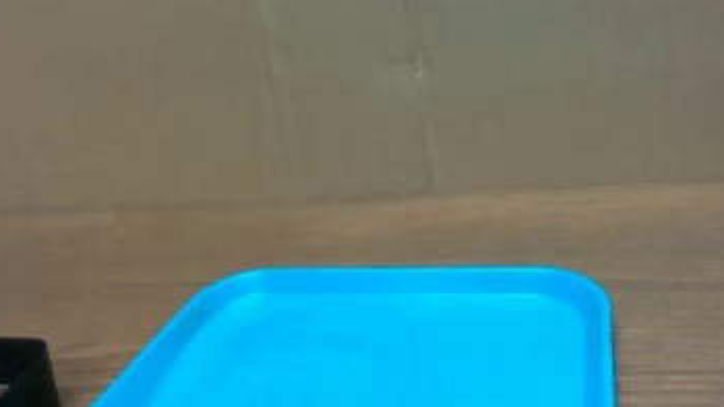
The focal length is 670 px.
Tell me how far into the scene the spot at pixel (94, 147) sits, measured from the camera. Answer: Roughly 0.767 m from the viewpoint.
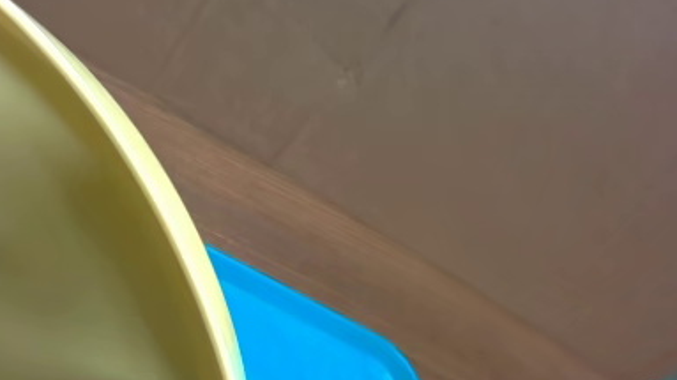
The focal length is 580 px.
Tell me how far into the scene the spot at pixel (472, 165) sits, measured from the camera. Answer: Roughly 0.631 m from the viewpoint.
